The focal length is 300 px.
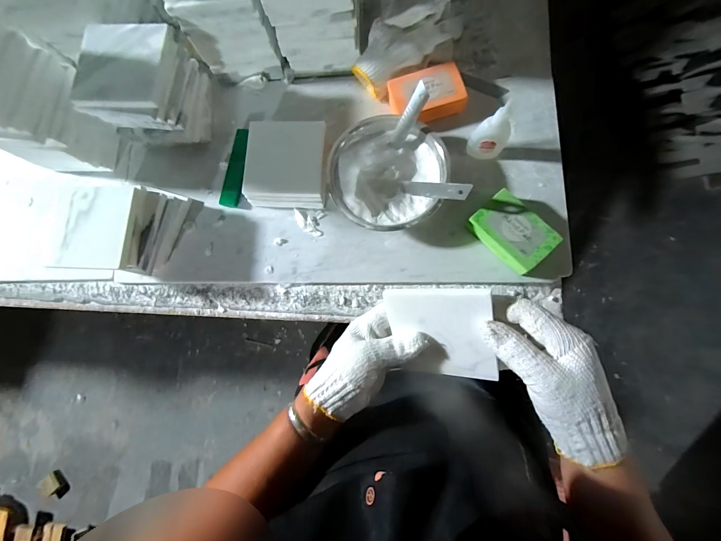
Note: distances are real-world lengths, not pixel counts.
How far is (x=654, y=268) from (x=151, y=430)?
200.9 centimetres

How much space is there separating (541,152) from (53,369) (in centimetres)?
174.3

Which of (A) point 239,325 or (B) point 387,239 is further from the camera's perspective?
(A) point 239,325

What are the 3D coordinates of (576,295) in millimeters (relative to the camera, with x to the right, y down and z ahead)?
(801, 94, 1130)

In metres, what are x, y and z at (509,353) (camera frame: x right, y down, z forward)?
(0.123, 0.069, 0.253)

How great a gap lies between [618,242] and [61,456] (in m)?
2.246

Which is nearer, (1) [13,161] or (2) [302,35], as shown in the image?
(2) [302,35]

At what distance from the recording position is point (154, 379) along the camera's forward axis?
119.3cm

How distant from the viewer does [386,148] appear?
397 mm

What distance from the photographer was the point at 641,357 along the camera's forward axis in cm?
110.0

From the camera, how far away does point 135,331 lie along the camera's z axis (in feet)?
4.029

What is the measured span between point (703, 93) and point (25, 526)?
107.08 inches

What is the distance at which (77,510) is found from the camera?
1115 millimetres

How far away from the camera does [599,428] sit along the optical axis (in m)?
0.233

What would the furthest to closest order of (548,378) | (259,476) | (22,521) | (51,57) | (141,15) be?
(22,521), (141,15), (51,57), (259,476), (548,378)

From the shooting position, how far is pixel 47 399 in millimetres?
1180

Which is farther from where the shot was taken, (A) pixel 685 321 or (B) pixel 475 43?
(A) pixel 685 321

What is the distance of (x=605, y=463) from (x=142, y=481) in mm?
1500

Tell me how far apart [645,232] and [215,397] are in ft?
5.839

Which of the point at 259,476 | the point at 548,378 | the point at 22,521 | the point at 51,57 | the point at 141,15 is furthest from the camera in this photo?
the point at 22,521

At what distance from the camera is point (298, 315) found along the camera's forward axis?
41.5 centimetres

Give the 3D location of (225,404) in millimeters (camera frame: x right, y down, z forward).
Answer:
(-522, 519, 1181)

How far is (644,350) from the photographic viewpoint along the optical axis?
1102mm
